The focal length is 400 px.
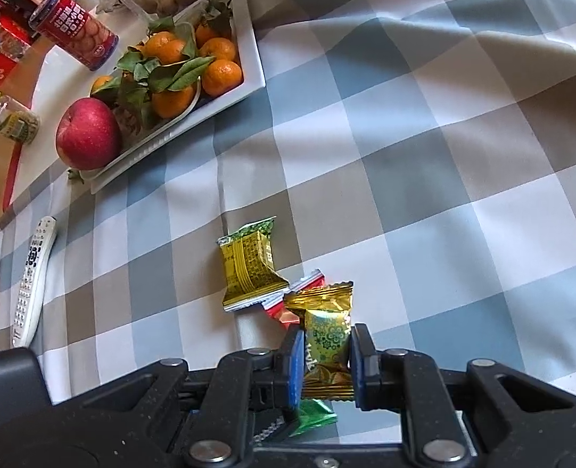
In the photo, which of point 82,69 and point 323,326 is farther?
point 82,69

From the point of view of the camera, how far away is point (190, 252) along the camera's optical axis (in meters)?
0.356

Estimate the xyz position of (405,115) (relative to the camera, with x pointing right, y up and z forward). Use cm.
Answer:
(9.1, 9.4, 29.4)

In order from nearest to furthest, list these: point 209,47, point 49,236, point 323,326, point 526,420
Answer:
point 526,420 → point 323,326 → point 209,47 → point 49,236

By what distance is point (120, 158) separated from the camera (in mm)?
406

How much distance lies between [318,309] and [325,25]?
12.14 inches

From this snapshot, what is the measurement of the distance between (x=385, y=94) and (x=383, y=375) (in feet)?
0.873

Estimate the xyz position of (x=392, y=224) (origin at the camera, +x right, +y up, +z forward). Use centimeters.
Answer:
(7.3, 0.7, 27.3)

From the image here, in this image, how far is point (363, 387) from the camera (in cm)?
9.7

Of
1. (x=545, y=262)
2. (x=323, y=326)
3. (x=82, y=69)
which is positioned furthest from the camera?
(x=82, y=69)

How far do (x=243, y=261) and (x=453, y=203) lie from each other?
156 millimetres

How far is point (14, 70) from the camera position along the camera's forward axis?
220.0 centimetres

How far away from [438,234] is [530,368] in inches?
4.32

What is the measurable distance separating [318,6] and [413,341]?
334 millimetres

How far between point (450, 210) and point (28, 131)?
761 millimetres

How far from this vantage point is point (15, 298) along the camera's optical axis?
521 mm

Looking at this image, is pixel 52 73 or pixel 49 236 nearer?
pixel 49 236

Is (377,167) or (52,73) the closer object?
(377,167)

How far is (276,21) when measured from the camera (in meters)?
0.391

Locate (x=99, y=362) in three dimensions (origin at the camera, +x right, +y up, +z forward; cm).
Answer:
(-20.7, -13.5, 37.9)

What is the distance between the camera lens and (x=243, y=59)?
0.372m

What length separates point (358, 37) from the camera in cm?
32.6

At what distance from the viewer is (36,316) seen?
45.1 centimetres
